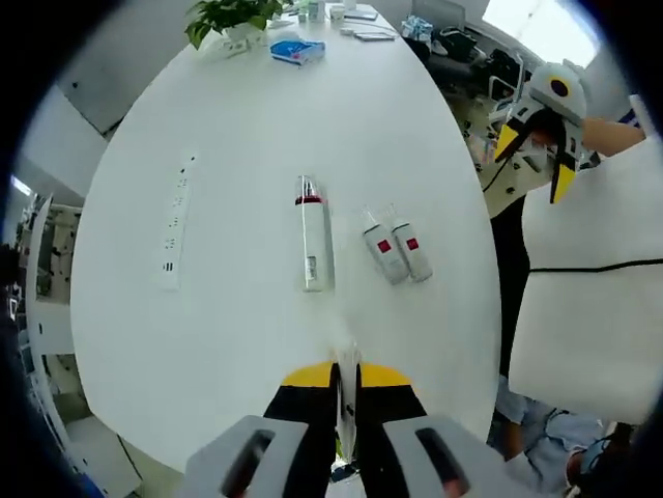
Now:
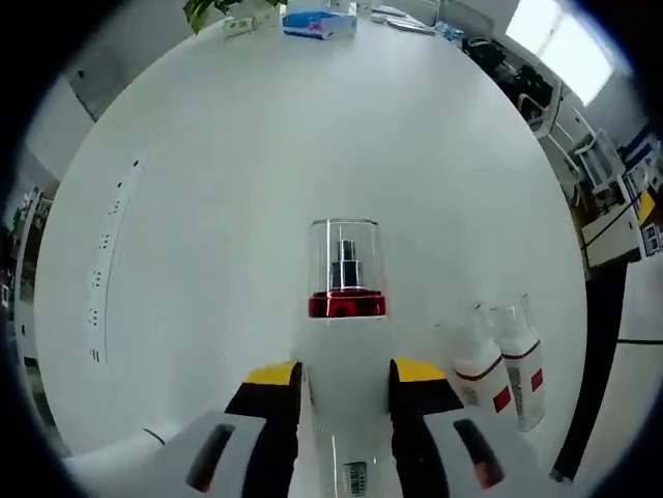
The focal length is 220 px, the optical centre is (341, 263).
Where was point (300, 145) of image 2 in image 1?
[290, 148]
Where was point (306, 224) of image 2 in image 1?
[293, 181]
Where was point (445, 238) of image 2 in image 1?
[355, 182]
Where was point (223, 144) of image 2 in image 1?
[251, 148]
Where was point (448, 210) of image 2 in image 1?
[358, 170]
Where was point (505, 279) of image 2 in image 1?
[392, 199]
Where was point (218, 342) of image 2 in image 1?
[256, 230]
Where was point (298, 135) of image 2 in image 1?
[288, 143]
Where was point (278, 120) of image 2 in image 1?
[278, 135]
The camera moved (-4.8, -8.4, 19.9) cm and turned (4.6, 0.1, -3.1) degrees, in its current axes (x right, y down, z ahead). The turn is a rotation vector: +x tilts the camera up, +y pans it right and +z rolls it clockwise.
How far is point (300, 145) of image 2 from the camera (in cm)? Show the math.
Match in image 1: (290, 148)
Lens distortion: too large to triangulate
Depth by eye ≈ 16.1 cm
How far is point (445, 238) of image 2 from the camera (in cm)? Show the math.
Match in image 1: (355, 182)
Lens distortion: too large to triangulate
Depth by eye ≈ 14.7 cm
